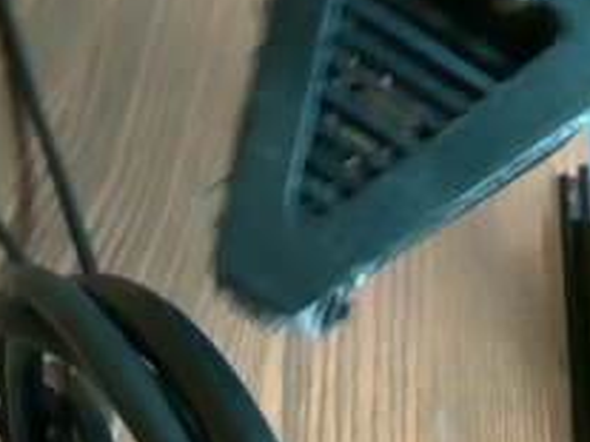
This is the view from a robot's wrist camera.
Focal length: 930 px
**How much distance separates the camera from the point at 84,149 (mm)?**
261 mm

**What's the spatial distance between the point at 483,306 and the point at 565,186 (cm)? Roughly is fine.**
17 cm

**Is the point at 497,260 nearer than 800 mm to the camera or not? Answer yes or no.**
Yes

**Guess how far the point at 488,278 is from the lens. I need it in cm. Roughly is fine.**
43 cm

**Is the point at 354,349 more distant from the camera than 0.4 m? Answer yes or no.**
No

